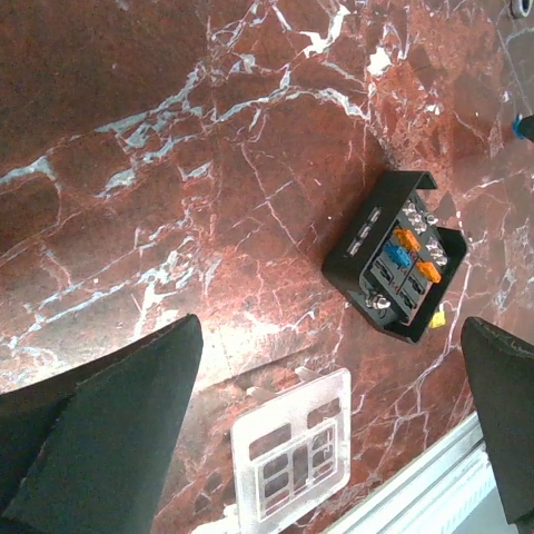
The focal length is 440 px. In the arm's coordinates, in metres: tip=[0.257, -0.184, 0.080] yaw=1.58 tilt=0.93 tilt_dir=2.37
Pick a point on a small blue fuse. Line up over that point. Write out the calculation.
Small blue fuse: pixel (396, 253)
Where the gripper would land: (196, 270)
Offset right in the picture ≈ 0.114 m
Offset up in the picture ≈ -0.005 m (as if seen from straight overhead; perspective puts the point's pixel above the landing spot)
Picture right, in the arm's axes = (cos(yaw), sin(yaw)) = (cos(1.58), sin(1.58)) = (-0.009, 1.000)
Picture up, in the arm's axes = (-sin(yaw), cos(yaw)) = (-1.000, -0.009)
Move = offset right * picture right + offset up * picture up = 0.114 * (-0.009, 1.000) + (-0.005) * (-1.000, -0.009) = (0.004, 0.114) m
Target = tip + move = (0.257, -0.184) + (0.004, 0.114) = (0.261, -0.070) m
Distance to move = sqrt(0.004^2 + 0.114^2) = 0.114 m
Lined up before moving (within 0.02 m)? 0.114 >= 0.02, so no
